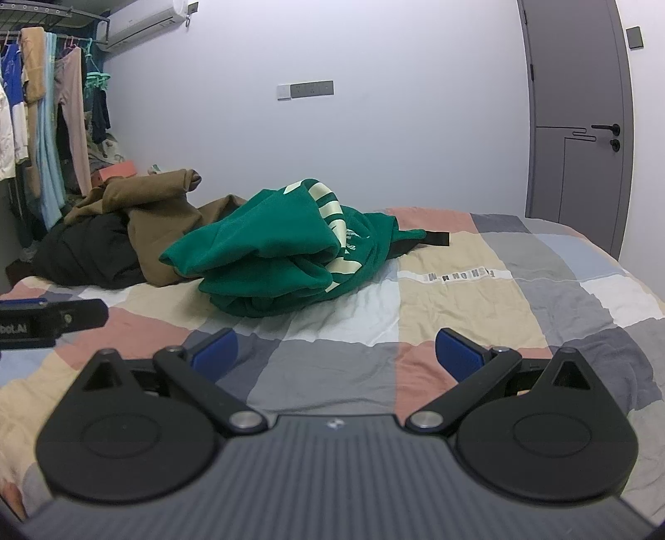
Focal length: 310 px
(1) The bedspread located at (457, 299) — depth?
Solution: 0.497 metres
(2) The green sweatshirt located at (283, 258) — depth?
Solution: 0.425 metres
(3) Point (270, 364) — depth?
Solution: 0.380 metres
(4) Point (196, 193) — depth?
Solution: 1.976 metres
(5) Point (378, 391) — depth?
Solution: 0.328 metres
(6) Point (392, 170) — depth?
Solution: 1.797 metres
